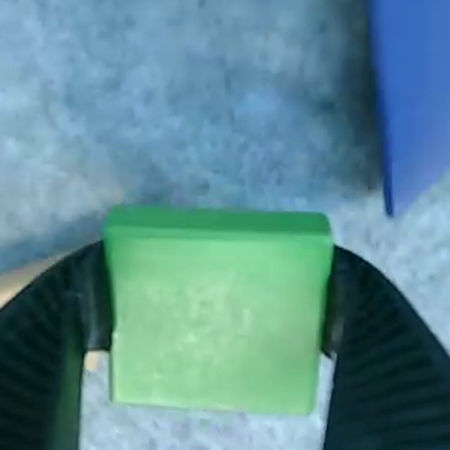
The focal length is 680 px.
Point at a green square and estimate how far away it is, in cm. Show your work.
Location: (218, 291)
Endpoints: (115, 306), (323, 314)
Size in the image = √((323 − 115)² + (314 − 306)²) = 208 px
True size ≈ 3.5 cm
Distance from the camera = focal length × true size ÷ size in the image = 680 × 3.5 ÷ 208 = 11.4 cm
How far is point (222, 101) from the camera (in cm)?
12.5
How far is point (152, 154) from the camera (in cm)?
13.1
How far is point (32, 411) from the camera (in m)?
0.085
